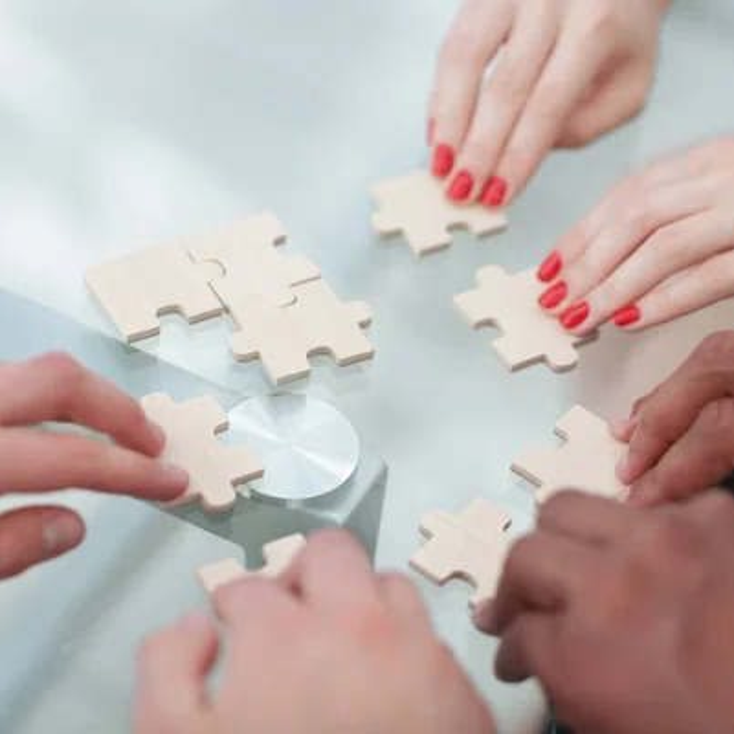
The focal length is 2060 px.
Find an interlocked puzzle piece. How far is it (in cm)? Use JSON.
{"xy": [518, 320], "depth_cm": 78.3}
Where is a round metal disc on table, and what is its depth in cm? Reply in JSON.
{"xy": [296, 444], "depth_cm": 72.0}
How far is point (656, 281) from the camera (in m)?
0.788
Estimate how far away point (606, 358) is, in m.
0.779
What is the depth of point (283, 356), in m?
0.751
